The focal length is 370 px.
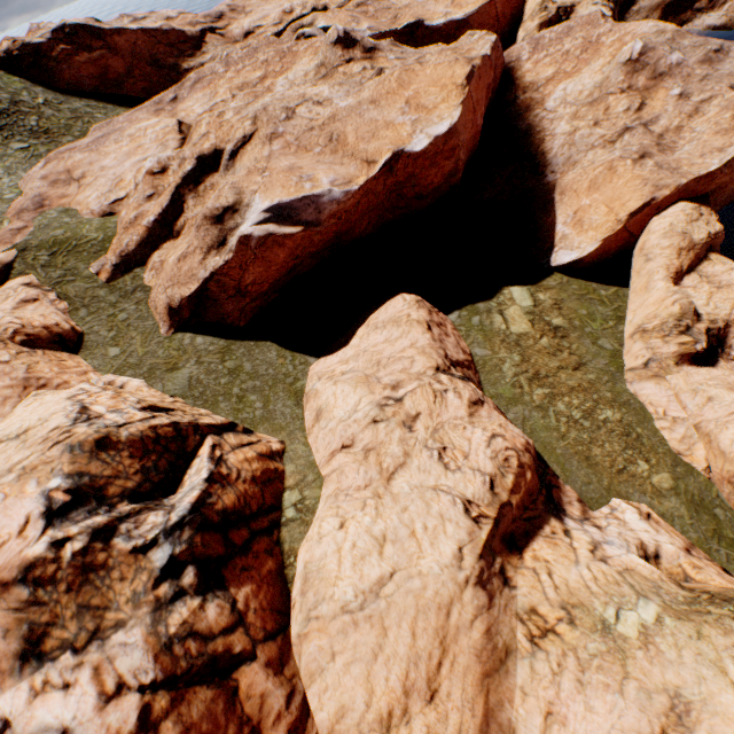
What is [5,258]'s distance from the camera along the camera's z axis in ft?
80.7

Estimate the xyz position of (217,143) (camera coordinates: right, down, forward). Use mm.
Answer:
(-11451, -17066, 28078)

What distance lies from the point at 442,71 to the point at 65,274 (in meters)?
30.2

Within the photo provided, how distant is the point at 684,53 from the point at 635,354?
2739 cm

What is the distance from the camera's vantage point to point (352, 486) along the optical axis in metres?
15.4

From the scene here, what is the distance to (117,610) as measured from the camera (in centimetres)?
1045

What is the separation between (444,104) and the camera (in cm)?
2530

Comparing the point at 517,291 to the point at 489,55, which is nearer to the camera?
the point at 517,291

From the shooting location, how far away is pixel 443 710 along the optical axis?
11.0 meters

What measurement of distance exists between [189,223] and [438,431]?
2311cm

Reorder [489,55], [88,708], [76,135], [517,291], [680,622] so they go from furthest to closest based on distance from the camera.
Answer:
1. [76,135]
2. [489,55]
3. [517,291]
4. [680,622]
5. [88,708]

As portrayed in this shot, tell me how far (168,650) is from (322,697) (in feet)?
16.0

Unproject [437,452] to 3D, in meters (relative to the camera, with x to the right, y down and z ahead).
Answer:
(2.90, 3.52, 15.10)

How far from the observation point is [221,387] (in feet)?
67.7

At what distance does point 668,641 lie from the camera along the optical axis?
35.4 ft

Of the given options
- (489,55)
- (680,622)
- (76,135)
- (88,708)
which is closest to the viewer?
(88,708)

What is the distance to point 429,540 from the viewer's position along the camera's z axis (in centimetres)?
1335

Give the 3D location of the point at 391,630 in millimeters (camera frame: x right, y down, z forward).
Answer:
(796, 8494, 11844)

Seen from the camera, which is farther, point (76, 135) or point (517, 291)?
point (76, 135)

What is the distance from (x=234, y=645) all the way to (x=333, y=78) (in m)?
44.7

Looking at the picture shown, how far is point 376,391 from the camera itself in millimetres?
17328

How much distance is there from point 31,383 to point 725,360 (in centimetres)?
3657

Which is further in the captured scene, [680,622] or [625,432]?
[625,432]
